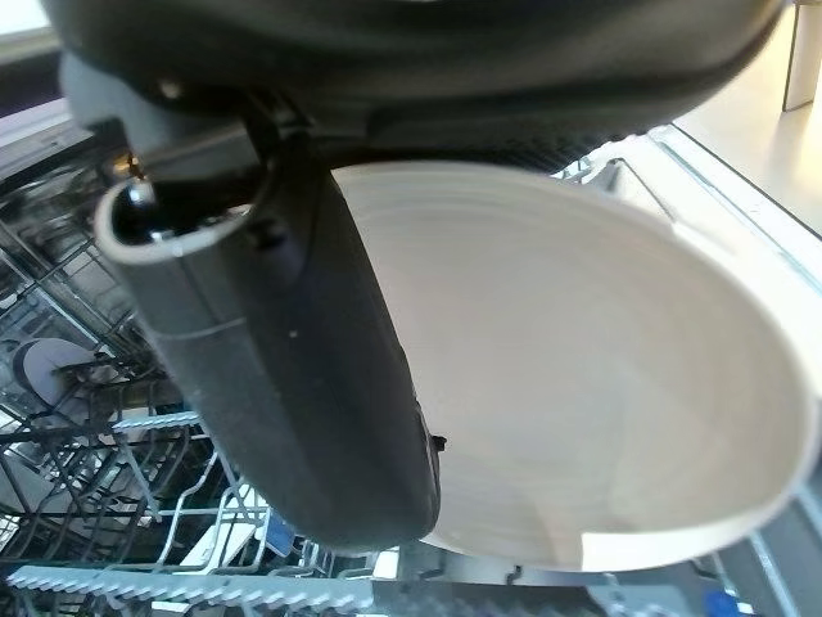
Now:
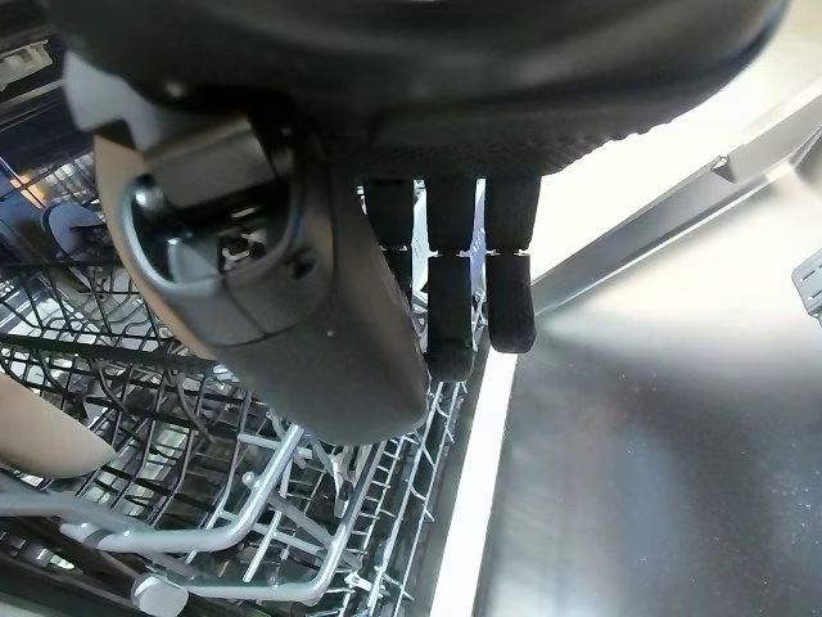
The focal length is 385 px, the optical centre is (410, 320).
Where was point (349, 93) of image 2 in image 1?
on the gripper
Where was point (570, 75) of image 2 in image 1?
on the gripper
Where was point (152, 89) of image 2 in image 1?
on the gripper
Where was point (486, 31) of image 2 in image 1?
on the gripper
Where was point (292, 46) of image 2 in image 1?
on the gripper
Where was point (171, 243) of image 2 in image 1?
moved
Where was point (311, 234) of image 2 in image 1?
on the gripper
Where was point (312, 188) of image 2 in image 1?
on the gripper
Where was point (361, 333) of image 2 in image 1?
on the gripper
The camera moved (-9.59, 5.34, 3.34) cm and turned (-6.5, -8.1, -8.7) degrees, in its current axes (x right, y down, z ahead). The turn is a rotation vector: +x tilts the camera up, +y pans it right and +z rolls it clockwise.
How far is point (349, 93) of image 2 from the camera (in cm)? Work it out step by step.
Same point in image 1: it moves with the camera, so can't triangulate
Depth ≈ 4.6 cm
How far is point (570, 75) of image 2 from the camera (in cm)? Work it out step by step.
Same point in image 1: it moves with the camera, so can't triangulate
Depth ≈ 4.7 cm
